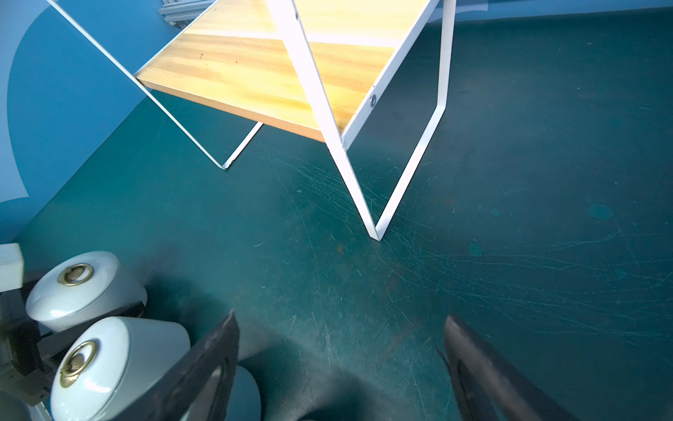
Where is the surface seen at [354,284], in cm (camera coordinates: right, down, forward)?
(2.1, 8.4, 25.7)

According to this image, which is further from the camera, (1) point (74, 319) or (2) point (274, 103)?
(1) point (74, 319)

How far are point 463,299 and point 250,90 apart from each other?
0.26m

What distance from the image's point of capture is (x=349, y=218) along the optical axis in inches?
11.66

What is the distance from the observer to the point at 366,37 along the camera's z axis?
17.9cm

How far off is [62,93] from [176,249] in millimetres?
498

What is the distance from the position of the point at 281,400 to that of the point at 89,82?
75.8cm

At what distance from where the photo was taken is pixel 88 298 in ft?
0.81

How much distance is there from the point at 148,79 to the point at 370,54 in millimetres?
250

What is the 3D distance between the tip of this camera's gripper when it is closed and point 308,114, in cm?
12.5

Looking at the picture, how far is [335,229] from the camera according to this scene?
0.964 feet

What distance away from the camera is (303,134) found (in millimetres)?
164

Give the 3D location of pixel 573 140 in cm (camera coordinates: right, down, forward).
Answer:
(26.7, -6.4, 26.2)

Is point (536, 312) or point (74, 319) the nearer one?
point (536, 312)

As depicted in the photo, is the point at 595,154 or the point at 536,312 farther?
the point at 595,154

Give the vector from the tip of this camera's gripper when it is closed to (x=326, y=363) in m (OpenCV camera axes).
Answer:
(-0.009, 0.096, 0.134)

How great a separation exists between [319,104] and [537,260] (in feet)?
0.79

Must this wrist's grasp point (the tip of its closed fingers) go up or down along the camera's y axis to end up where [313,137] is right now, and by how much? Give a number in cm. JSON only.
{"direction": "up", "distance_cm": 9.1}

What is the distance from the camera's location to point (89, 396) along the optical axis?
0.18 m

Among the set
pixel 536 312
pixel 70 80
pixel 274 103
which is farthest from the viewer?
pixel 70 80

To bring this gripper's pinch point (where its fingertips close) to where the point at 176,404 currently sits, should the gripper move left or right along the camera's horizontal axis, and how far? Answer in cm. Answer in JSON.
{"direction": "left", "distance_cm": 4.6}

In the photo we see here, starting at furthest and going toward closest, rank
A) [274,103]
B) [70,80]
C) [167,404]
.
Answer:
[70,80] > [274,103] > [167,404]

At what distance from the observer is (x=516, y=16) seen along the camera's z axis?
15.40 inches

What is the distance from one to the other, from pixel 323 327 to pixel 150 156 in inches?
19.18

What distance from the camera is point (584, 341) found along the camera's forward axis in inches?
7.34

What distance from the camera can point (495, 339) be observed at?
0.665 ft

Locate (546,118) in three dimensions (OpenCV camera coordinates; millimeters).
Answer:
(255, -93, 284)
